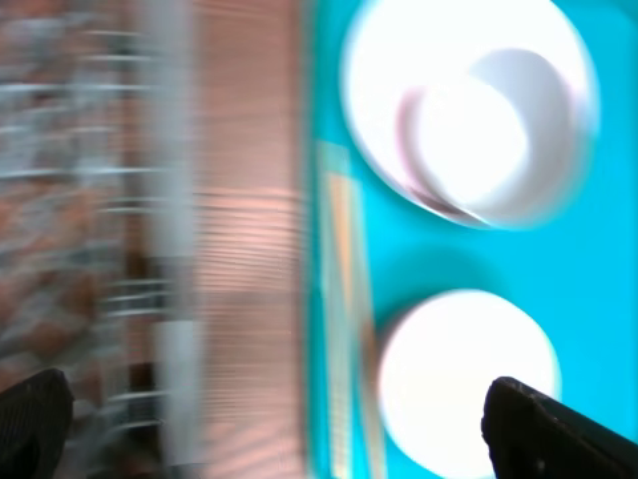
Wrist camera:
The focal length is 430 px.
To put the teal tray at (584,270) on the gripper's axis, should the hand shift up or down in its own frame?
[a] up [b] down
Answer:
b
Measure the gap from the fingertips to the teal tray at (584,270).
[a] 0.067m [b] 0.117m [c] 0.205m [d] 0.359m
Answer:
d
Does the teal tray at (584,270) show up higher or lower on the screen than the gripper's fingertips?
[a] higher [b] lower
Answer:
a
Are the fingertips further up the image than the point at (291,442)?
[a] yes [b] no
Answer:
a
